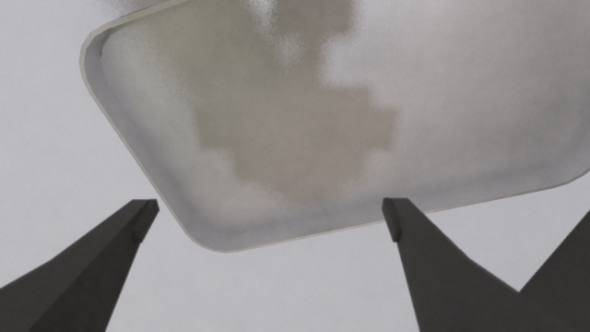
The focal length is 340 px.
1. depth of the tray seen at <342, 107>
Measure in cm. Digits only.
20.3
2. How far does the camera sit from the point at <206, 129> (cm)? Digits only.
21.3
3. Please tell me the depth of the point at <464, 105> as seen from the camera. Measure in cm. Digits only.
20.1
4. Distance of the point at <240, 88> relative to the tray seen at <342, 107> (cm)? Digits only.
6.2
